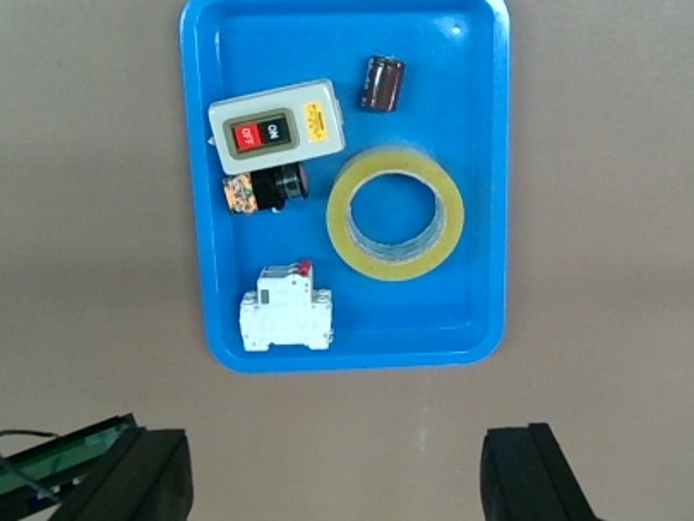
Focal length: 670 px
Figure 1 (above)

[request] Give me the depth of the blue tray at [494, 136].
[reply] 0.542 m from the camera.
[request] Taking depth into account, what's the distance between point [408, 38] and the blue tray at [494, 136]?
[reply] About 0.109 m, straight-line.
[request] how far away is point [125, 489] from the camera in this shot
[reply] Point [125, 489] sits about 0.140 m away.
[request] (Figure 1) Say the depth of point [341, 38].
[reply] Roughly 0.545 m from the viewpoint.
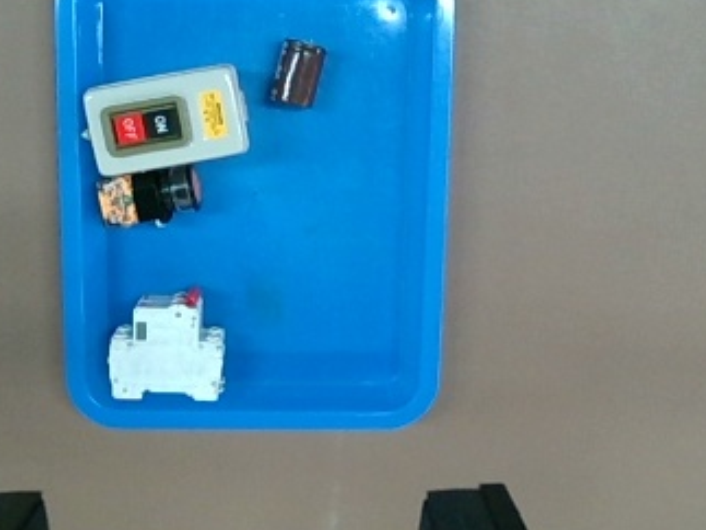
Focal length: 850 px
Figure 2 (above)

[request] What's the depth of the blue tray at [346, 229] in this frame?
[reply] 0.613 m or so.
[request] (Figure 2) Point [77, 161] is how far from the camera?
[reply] Roughly 0.553 m.
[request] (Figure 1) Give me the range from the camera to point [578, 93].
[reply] The camera is 0.558 m from point [578, 93].
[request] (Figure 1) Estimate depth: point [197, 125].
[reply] Somewhere near 0.537 m.
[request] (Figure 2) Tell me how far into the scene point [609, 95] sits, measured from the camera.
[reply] Depth: 0.609 m.
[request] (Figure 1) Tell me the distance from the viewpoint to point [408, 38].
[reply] Estimated at 0.545 m.
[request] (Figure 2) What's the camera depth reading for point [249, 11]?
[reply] Roughly 0.571 m.
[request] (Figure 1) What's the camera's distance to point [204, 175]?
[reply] Roughly 0.551 m from the viewpoint.
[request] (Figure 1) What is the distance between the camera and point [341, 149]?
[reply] 0.573 m from the camera.
